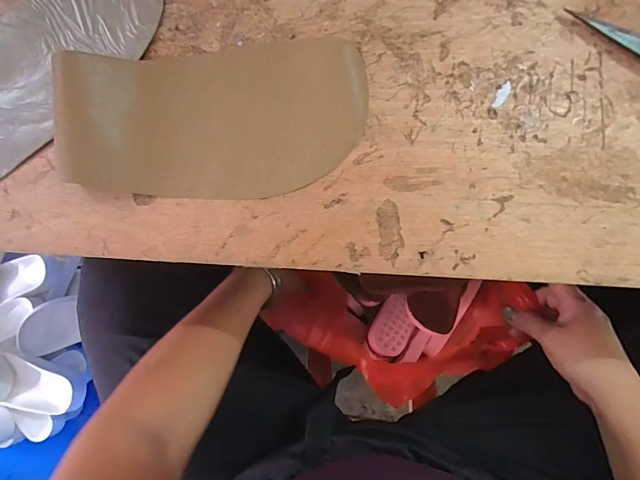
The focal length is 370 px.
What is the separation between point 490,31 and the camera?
0.853 feet

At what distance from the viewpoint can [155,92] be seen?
0.262 m

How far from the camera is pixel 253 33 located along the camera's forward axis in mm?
268

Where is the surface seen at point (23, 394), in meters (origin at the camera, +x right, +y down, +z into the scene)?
(-0.549, 0.284, 0.653)

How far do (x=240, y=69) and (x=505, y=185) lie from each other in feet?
0.651

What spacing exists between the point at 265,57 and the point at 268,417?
35.5 cm

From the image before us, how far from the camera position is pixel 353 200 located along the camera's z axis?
255 mm

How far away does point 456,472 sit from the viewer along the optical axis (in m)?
0.318

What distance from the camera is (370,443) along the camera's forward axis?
339mm

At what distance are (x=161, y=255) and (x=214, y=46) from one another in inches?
6.21

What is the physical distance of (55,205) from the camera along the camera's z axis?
26.5 cm

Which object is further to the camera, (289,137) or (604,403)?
(604,403)

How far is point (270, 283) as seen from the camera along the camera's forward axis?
1.439 feet

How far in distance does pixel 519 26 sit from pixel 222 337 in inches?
13.31

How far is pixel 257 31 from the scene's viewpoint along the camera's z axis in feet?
0.881

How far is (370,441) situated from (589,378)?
197mm

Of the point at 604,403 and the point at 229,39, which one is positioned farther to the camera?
the point at 604,403

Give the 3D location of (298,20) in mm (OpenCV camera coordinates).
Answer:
(-17, -158, 267)

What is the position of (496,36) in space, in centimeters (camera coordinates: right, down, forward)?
(11.7, -13.7, 26.0)
